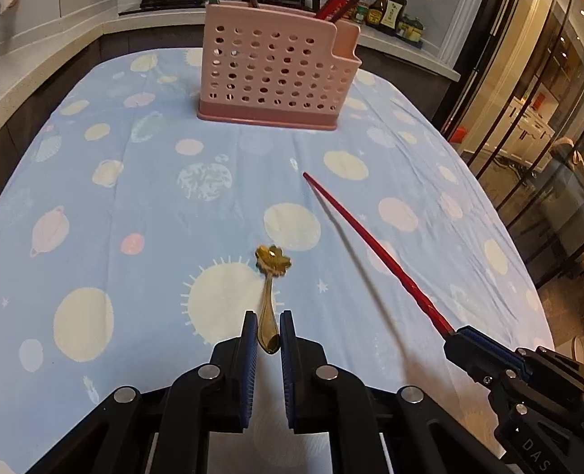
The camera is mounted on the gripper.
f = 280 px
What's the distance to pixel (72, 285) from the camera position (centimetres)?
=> 15.4 cm.
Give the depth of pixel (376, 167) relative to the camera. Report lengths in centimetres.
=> 32.5 cm.
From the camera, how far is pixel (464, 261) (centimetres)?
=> 26.9 cm.
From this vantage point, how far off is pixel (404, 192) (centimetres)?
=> 30.8 cm.
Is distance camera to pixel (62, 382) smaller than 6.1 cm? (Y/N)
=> N.
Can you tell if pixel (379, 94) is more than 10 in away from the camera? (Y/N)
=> Y.
